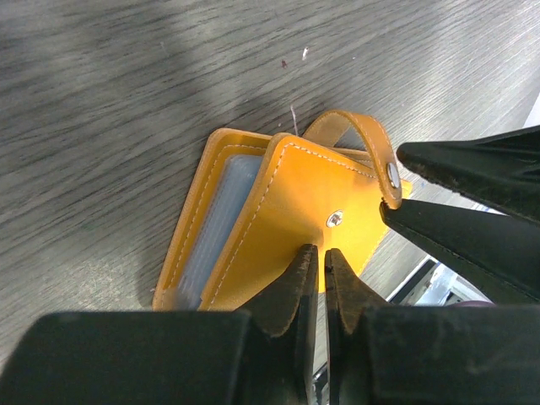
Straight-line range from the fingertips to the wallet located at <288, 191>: 43 mm.
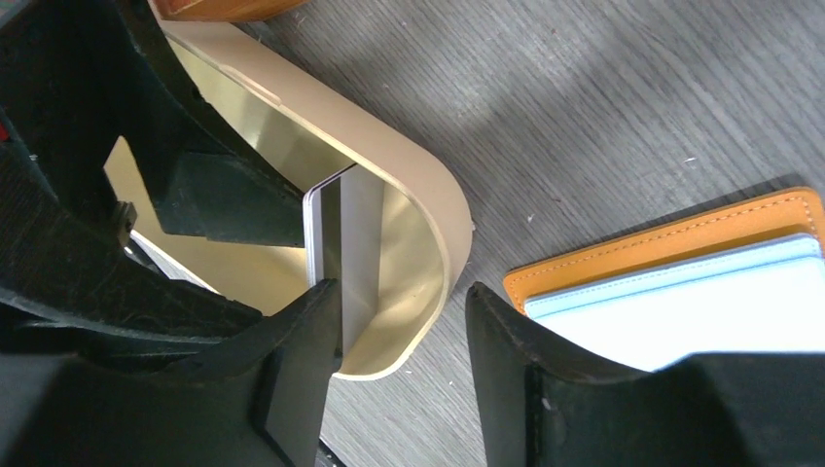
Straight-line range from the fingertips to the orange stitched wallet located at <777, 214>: 122 mm.
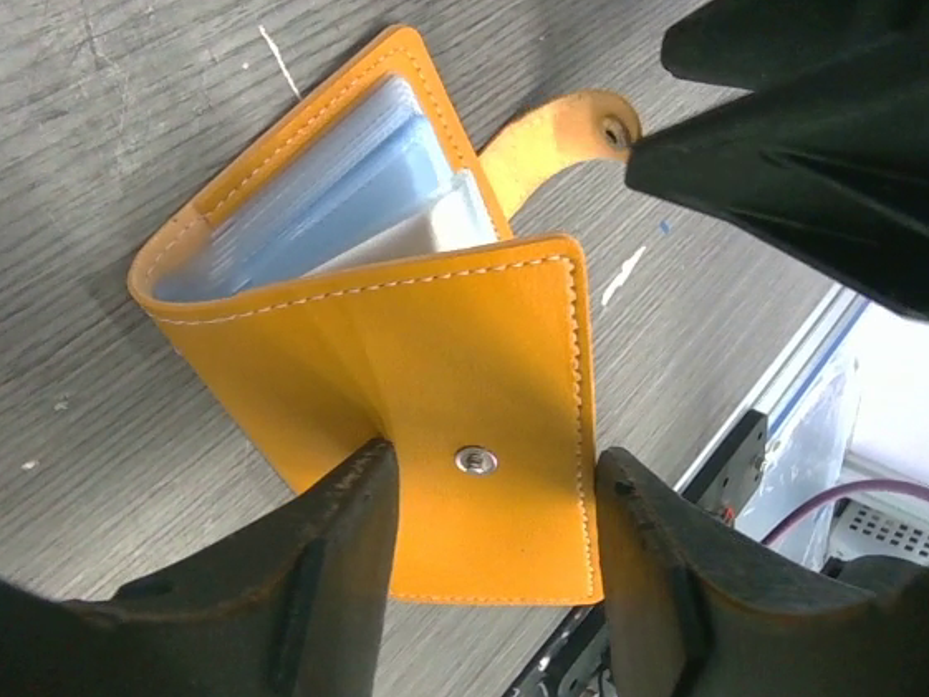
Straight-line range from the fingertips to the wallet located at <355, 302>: 46 mm.
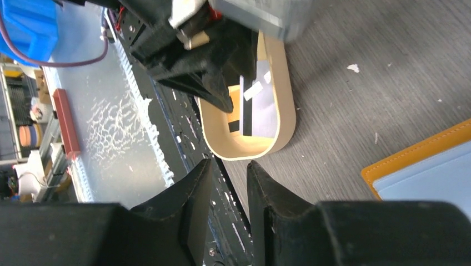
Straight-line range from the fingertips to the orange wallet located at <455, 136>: 164 mm.
